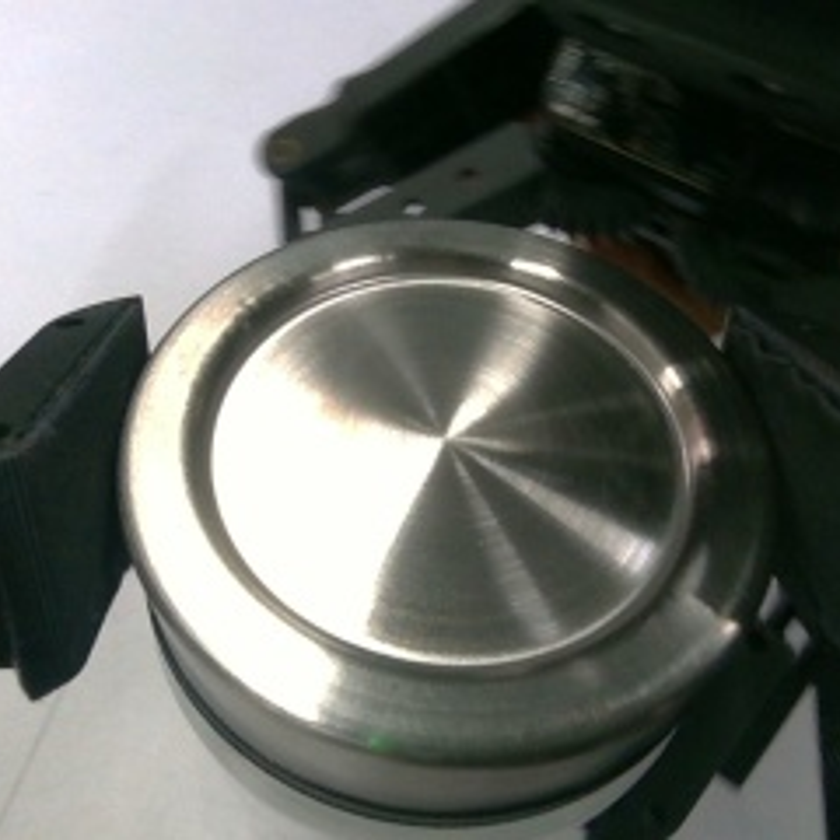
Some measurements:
Input: Not the length, the width: how wide is the metal lid? Use millimetres. Return JSON.
Output: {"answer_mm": 67}
Input: Please report the distance between the lens and the metal lid. Use millimetres. Return JSON.
Output: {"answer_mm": 80}
